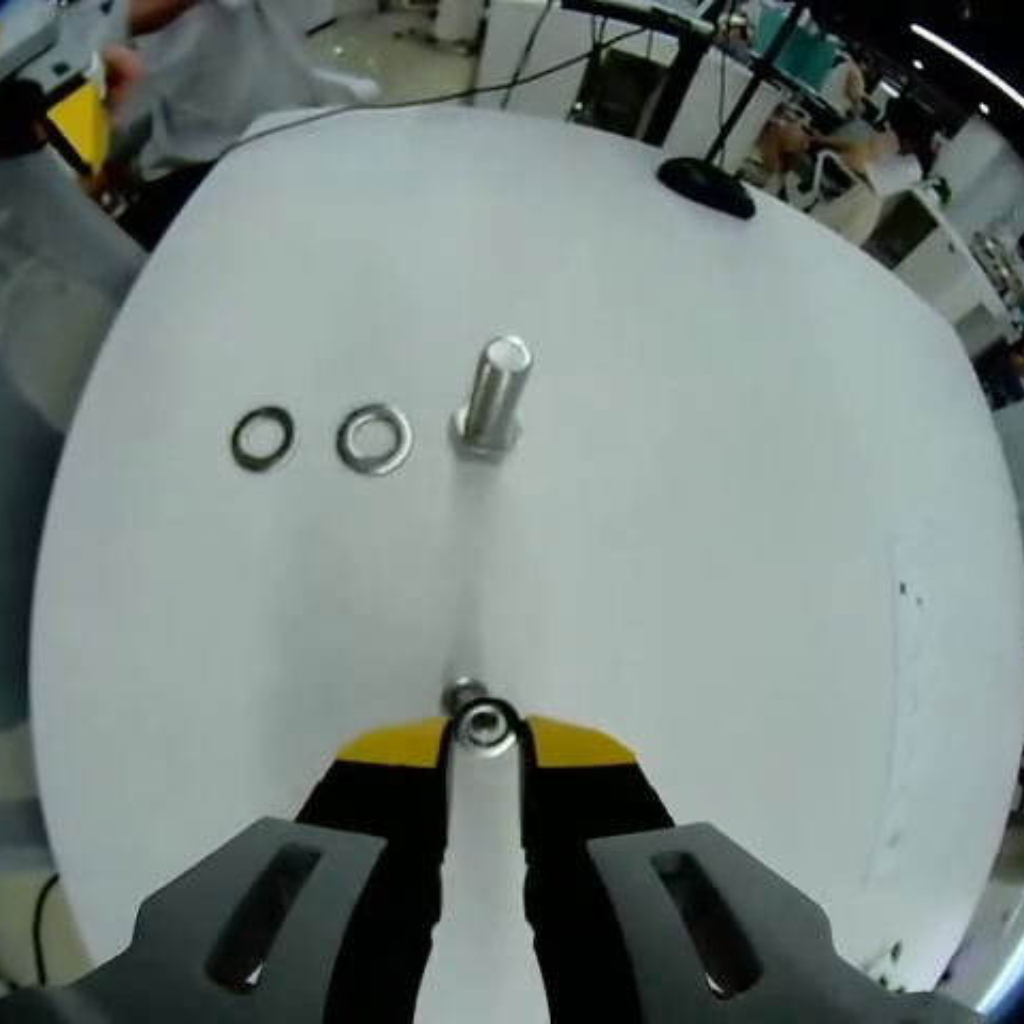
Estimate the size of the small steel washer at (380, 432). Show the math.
Physical size ≈ 3.6 cm
Edges: (348, 465), (401, 412)
Size in pixels = sqrt((401 - 348)^2 + (465 - 412)^2) = 75 px
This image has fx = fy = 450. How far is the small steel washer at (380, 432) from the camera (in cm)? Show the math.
Distance = focal length * physical size / size in pixels = 450 * 3.6 / 75 = 21.6 cm
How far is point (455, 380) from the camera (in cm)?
22.1
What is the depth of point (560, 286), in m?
0.248
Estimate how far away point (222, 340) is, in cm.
21.5
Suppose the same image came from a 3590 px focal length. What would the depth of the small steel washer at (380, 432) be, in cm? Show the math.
Distance = focal length * physical size / size in pixels = 3590 * 3.6 / 75 = 172.3 cm
